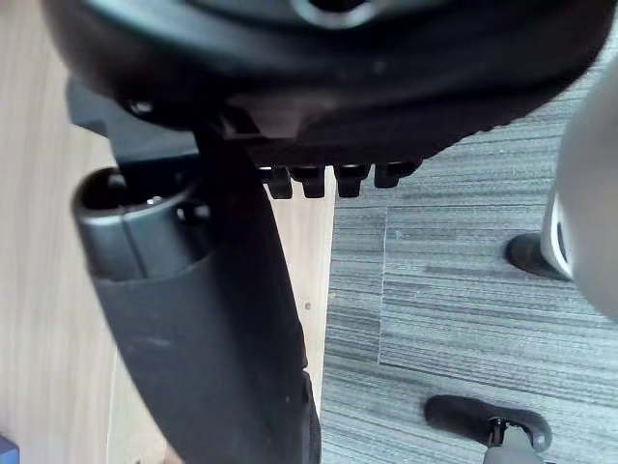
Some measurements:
The range from the camera to the spot at pixel (x=286, y=356) is 0.079m.
The z-distance from the camera to the spot at pixel (x=36, y=301) is 0.250m.
The distance from the camera to the spot at pixel (x=529, y=145) is 0.503m.
